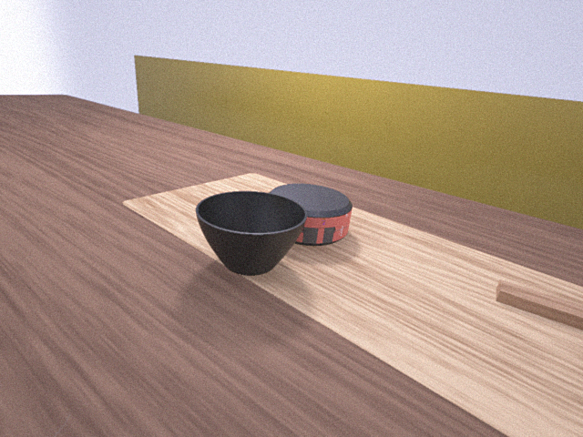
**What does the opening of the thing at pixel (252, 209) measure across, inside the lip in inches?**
3.2

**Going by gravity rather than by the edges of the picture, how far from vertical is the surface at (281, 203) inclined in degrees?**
13

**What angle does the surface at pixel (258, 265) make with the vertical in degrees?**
30

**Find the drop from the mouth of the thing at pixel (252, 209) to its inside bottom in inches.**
1.7

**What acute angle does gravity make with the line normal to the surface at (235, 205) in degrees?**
71

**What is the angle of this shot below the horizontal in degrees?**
24

